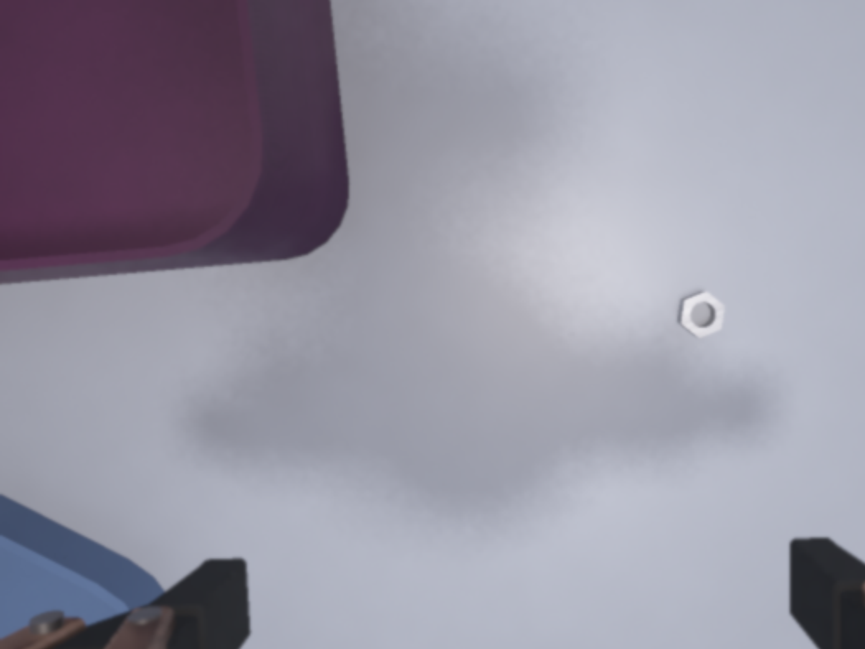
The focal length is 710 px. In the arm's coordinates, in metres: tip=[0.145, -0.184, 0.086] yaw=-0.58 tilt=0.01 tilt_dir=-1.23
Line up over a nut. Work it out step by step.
Nut: at (714, 313)
Going straight down, the gripper lands at: (515, 454)
Offset right in the image ≈ 0.066 m
Offset up in the image ≈ 0.044 m
Image right, in the arm's axes = (cos(yaw), sin(yaw)) = (cos(-0.58), sin(-0.58)) = (0.836, -0.548)
Image up, in the arm's axes = (-sin(yaw), cos(yaw)) = (0.548, 0.836)
Move = offset right · image right + offset up · image up = 0.066 · (0.836, -0.548) + 0.044 · (0.548, 0.836) = (0.079, 0.001) m
Target = tip + move = (0.145, -0.184) + (0.079, 0.001) = (0.224, -0.183) m
Length of the move = √(0.079² + 0.001²) = 0.079 m
Lined up already (within 0.02 m)? 0.079 ≥ 0.02, so no
